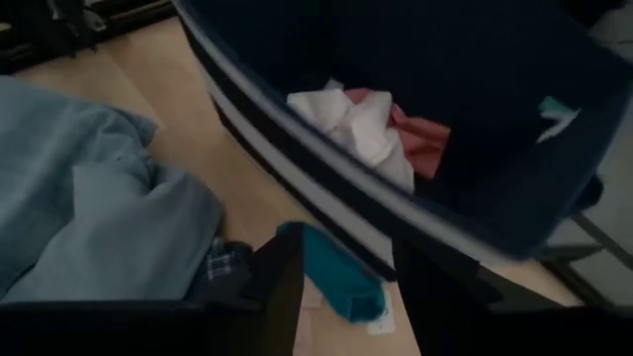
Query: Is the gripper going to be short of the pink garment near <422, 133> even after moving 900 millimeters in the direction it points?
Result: no
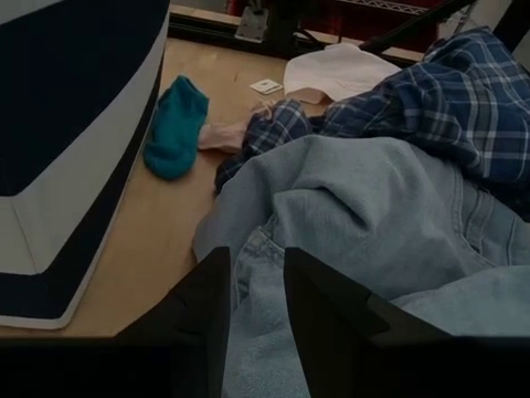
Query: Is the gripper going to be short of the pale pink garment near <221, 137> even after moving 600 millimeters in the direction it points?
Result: no
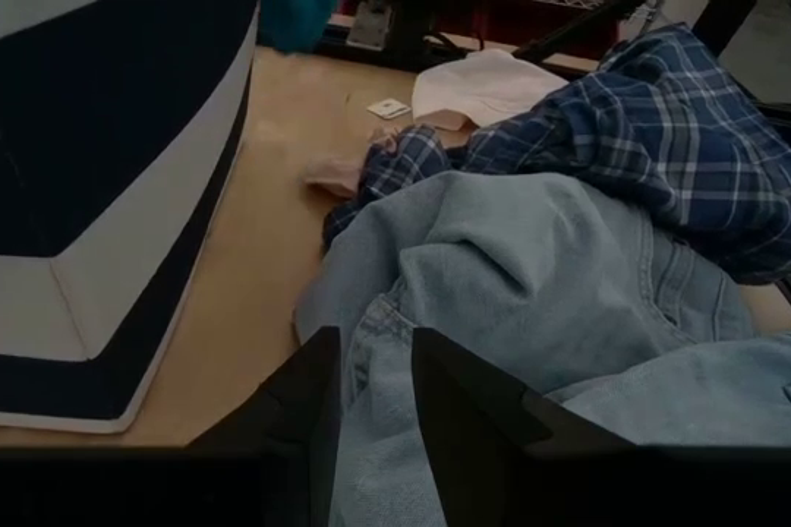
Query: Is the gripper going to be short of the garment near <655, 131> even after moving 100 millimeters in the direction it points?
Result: yes
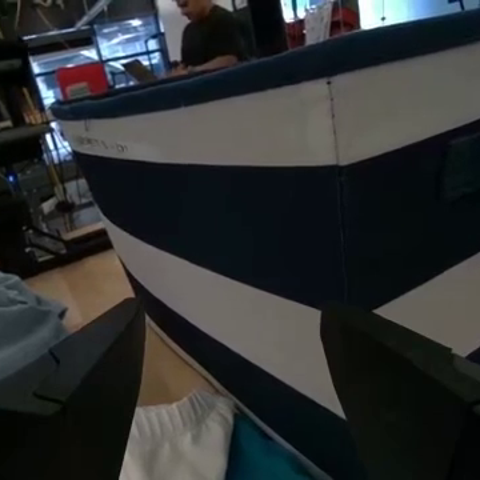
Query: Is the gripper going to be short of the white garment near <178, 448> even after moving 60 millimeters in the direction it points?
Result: yes
